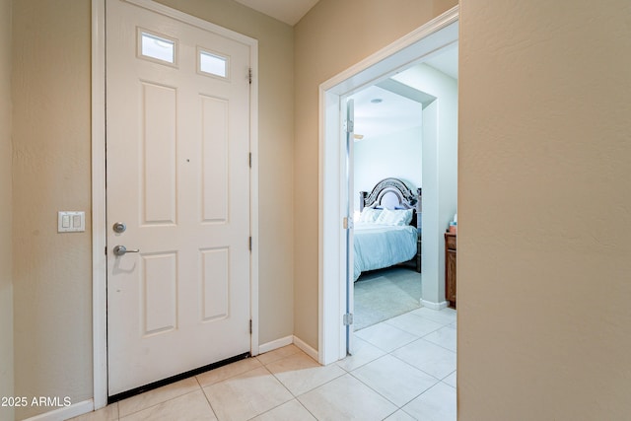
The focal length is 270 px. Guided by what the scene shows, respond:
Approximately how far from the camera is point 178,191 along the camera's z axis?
6.12 feet

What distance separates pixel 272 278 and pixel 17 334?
149 centimetres

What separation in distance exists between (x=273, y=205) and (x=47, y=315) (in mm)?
1514

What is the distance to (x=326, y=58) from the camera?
6.74ft

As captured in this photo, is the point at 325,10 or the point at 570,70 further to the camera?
the point at 325,10

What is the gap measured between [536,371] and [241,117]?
7.13 ft

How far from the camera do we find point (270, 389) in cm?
177

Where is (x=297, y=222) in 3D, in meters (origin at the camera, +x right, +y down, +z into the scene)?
(-0.16, 0.10, 2.38)

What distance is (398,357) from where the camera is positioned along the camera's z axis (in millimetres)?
2176

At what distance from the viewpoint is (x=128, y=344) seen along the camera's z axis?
1705mm

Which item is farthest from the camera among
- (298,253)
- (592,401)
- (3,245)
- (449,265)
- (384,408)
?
(449,265)

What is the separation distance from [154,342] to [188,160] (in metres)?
1.25

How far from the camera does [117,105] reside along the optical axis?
5.47 feet

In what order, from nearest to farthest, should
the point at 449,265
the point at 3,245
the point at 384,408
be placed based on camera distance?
the point at 3,245
the point at 384,408
the point at 449,265

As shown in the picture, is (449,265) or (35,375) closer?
(35,375)

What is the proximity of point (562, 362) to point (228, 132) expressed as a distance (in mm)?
2145

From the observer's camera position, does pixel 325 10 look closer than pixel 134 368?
No

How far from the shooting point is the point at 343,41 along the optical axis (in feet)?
6.27

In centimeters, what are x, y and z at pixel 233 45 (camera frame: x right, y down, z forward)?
(-63, -127, 209)

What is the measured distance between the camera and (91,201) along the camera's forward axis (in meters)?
1.60

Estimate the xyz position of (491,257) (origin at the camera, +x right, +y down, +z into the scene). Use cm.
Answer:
(60, 16, 92)

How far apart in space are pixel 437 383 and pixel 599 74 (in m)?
1.92

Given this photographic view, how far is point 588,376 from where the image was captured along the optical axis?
2.39ft
